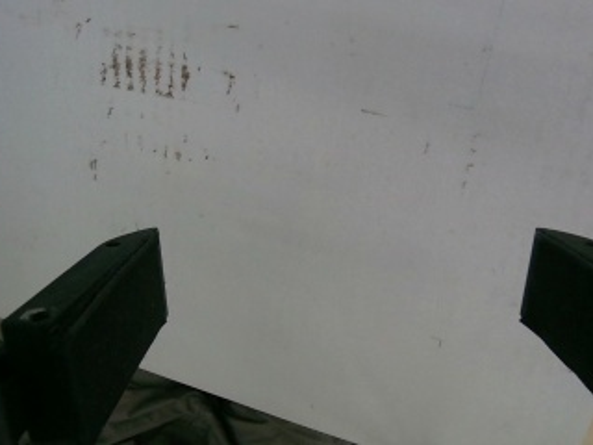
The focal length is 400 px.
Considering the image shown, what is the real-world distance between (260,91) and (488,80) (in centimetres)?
14.0

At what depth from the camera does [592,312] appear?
7.6cm

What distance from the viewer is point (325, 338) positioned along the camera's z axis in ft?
0.95

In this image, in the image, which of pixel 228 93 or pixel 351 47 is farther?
pixel 228 93

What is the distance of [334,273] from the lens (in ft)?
0.91

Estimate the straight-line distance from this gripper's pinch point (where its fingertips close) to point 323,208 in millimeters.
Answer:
159

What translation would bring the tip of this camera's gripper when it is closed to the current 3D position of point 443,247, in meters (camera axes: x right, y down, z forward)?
(0.082, 0.010, 0.142)

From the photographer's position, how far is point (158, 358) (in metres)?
0.34

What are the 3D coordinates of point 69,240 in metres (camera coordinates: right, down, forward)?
(-0.187, 0.015, 0.335)

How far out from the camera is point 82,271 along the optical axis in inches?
3.01

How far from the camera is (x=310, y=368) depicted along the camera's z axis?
0.30m

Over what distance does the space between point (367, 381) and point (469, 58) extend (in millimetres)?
222

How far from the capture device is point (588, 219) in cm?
22.9

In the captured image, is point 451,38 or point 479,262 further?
point 479,262

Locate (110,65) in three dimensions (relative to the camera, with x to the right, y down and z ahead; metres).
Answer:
(-0.135, -0.113, 0.293)

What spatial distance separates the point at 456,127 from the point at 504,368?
0.520 feet

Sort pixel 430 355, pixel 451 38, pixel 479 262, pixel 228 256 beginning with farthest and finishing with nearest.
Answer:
pixel 228 256 → pixel 430 355 → pixel 479 262 → pixel 451 38

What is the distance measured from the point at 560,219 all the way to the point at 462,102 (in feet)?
0.29

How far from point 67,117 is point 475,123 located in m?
0.29

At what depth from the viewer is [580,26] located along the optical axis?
8.33 inches

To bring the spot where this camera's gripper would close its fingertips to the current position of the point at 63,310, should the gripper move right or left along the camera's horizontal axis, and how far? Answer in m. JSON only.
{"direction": "left", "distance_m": 0.048}

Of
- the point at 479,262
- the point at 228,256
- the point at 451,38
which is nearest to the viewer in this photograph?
the point at 451,38

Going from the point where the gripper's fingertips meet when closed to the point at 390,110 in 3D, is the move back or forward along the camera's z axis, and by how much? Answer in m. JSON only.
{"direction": "forward", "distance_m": 0.134}

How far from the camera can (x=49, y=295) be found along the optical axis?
0.226 feet

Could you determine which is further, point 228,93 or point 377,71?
point 228,93

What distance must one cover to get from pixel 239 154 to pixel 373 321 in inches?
5.80

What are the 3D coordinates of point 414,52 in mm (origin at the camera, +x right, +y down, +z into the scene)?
(70, -101, 236)
